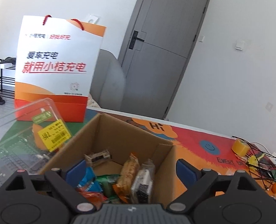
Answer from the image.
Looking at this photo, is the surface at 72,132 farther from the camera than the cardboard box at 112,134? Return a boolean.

True

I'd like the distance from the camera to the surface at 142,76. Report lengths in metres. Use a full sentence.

Looking through the camera, the surface at 142,76 is about 1.984 m away.

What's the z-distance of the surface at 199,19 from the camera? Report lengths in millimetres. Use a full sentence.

The surface at 199,19 sits 1719 mm from the camera.

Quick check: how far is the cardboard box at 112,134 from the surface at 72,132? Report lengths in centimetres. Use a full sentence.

distance from the cardboard box at 112,134 to the surface at 72,132 is roughly 14.1 cm

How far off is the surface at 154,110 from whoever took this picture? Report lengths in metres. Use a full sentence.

The range from the camera to the surface at 154,110 is 2.239 m.

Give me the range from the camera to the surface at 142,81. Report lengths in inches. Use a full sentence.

The camera is separated from the surface at 142,81 by 79.3 in.

